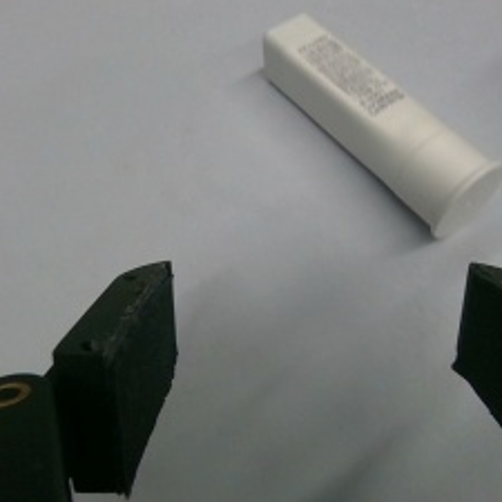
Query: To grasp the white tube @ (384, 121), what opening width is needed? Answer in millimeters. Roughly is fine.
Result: 24 mm
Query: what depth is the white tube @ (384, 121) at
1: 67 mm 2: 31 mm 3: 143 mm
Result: 3
